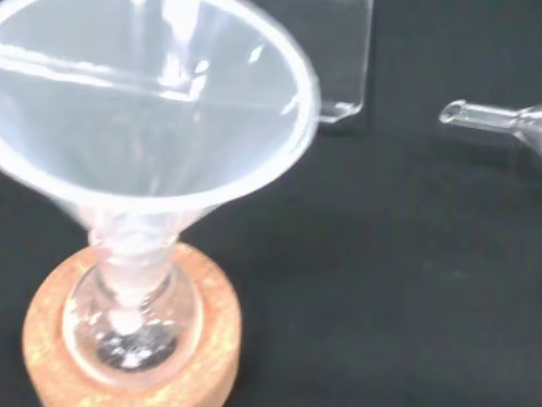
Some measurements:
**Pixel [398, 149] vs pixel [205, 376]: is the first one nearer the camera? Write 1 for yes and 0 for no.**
0

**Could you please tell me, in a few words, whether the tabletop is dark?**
Yes, it is dark.

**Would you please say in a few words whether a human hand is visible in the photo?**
No, no hand is visible.

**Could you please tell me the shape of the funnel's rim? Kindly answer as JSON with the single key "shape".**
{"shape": "round"}

